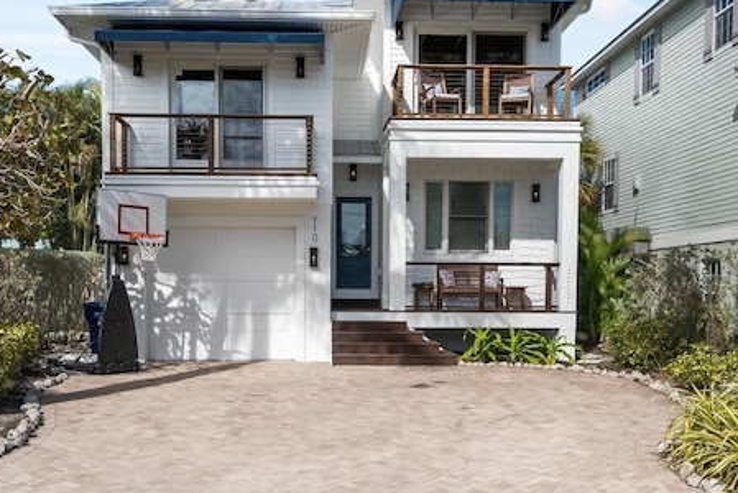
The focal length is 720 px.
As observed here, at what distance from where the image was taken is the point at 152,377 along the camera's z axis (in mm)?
11313

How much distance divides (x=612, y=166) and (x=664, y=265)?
8523 mm

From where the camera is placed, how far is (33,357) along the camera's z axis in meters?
11.9

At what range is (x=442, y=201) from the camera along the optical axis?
15.0 meters

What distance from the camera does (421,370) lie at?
12.1m

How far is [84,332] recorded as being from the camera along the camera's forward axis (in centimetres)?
1571

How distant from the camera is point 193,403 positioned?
9.34 meters

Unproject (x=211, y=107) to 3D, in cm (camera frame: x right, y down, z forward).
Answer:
(-296, -261, 1334)

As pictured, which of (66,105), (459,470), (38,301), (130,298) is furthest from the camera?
(38,301)

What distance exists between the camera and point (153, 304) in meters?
13.0

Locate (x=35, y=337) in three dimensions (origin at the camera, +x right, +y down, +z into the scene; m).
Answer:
(-5.42, 1.48, 11.68)

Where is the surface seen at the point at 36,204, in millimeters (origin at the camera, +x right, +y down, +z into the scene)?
(-4583, -582, 9868)

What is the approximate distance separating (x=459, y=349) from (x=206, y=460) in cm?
808

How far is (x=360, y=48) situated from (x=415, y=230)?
384cm

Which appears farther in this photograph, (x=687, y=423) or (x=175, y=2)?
(x=175, y=2)

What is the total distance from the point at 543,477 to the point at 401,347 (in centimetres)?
643

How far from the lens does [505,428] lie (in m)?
8.13

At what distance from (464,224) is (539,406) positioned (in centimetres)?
628

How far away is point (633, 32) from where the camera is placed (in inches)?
741

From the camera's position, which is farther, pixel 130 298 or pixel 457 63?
pixel 457 63

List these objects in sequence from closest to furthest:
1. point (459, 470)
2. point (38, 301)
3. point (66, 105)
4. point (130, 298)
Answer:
point (459, 470), point (66, 105), point (130, 298), point (38, 301)

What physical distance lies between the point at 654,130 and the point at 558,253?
649 centimetres

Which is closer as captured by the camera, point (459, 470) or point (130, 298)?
point (459, 470)
